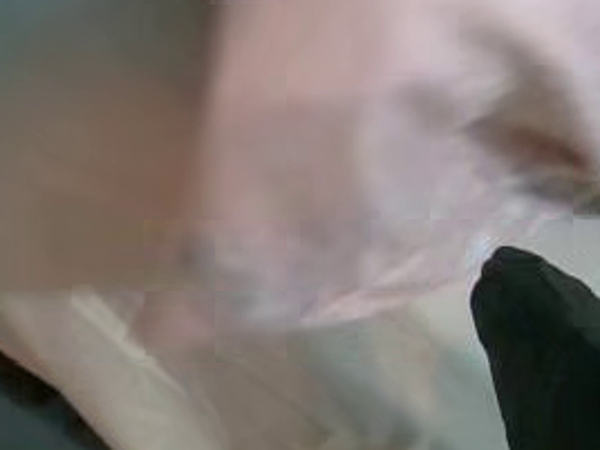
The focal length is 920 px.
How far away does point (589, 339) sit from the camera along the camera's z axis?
88 mm

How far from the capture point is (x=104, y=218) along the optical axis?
0.229m

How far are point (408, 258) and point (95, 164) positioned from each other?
77 mm

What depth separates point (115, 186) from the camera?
0.221m

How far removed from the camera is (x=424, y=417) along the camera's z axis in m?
0.254

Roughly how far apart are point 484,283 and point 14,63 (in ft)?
0.457

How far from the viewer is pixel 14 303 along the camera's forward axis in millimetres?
267

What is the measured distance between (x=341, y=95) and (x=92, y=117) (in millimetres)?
76

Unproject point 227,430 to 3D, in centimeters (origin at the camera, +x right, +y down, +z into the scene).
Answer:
(-2.4, 6.6, 29.8)

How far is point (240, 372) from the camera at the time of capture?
0.269m

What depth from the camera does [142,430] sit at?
0.307m

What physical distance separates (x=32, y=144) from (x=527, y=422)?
15.6 centimetres

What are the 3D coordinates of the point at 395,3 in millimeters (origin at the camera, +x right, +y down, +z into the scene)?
(15, -36, 151)

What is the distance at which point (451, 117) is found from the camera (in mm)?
172

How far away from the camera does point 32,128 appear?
216 millimetres

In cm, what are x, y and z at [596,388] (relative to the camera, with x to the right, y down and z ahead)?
(2.5, 1.4, 8.5)
